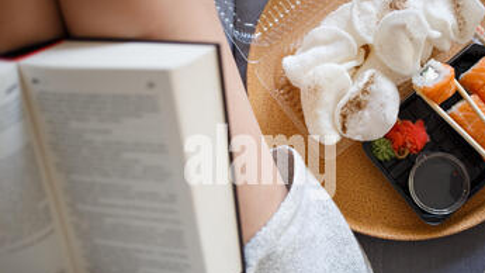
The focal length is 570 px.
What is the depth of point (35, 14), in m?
0.461
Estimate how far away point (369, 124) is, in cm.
56.8
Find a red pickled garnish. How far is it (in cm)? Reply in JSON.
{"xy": [408, 137], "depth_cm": 58.9}
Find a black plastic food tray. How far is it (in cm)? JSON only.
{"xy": [447, 137], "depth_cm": 60.1}
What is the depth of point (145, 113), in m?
0.372
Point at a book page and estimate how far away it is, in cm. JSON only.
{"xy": [120, 176], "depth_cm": 39.4}
